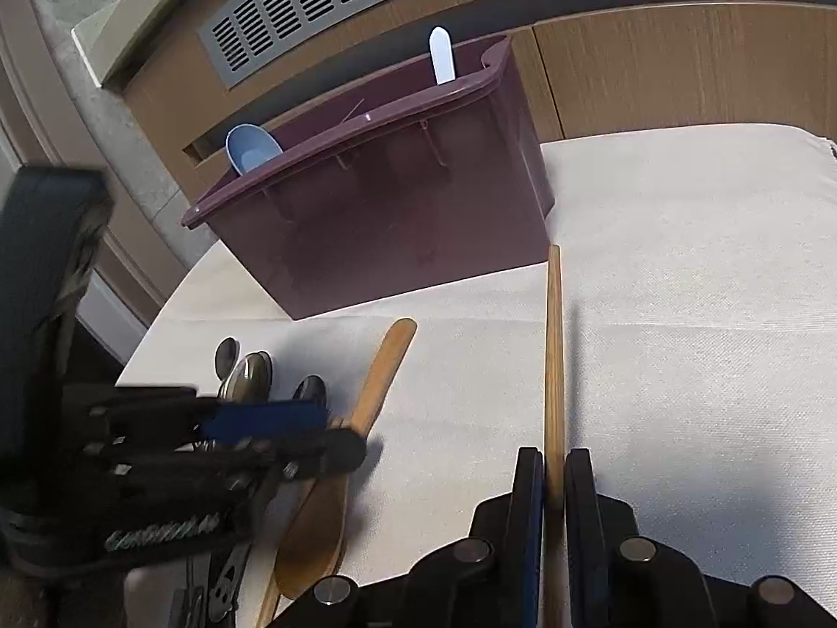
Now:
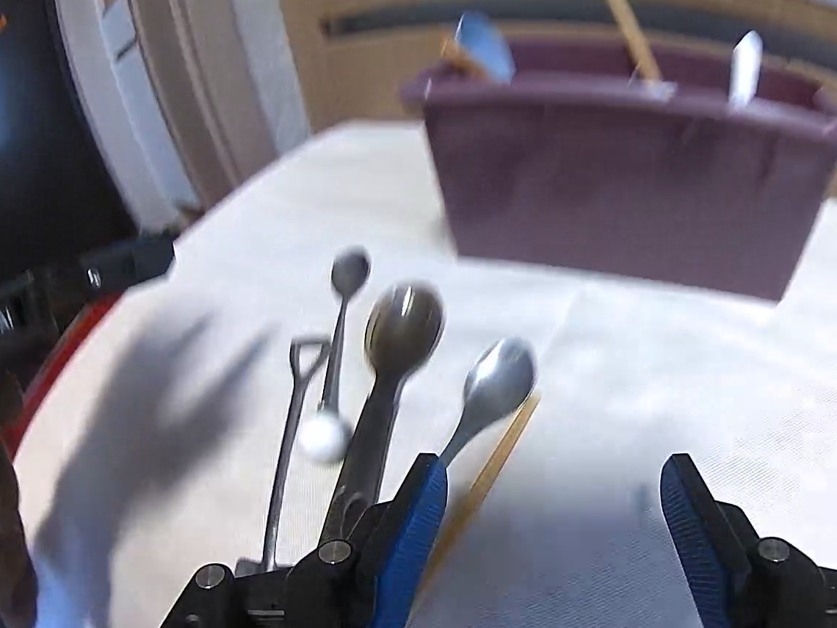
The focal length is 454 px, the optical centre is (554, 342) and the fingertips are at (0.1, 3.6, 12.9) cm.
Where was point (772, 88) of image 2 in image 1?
[465, 66]
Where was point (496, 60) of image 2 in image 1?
[243, 158]
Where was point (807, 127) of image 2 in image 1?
[435, 98]
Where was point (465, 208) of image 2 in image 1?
[272, 284]
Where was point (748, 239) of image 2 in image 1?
[473, 217]
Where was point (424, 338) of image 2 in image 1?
[261, 392]
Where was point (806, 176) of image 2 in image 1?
[476, 138]
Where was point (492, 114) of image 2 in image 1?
[238, 206]
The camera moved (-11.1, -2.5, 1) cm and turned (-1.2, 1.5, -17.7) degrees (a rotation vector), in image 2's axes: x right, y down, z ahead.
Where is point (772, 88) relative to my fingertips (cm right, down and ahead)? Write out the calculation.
In image 1: (465, 66)
Lens distortion: too large to triangulate
Depth by eye: about 18.6 cm
Right of the camera: about 11.2 cm
Down from the camera: about -13.0 cm
From the fingertips = (right, down, depth) - fingertips = (11.2, -13.0, 18.6) - (0.1, 3.6, 12.9) = (11.1, -16.6, 5.7) cm
Would the fingertips close on that exact spot? no
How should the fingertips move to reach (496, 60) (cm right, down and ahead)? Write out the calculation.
In image 1: (243, 158)
Lens distortion: too large to triangulate
Depth by eye: about 20.2 cm
Right of the camera: about -3.0 cm
Down from the camera: about -14.7 cm
From the fingertips = (right, down, depth) - fingertips = (-3.0, -14.7, 20.2) - (0.1, 3.6, 12.9) = (-3.1, -18.3, 7.3) cm
Would the fingertips close on that exact spot? no
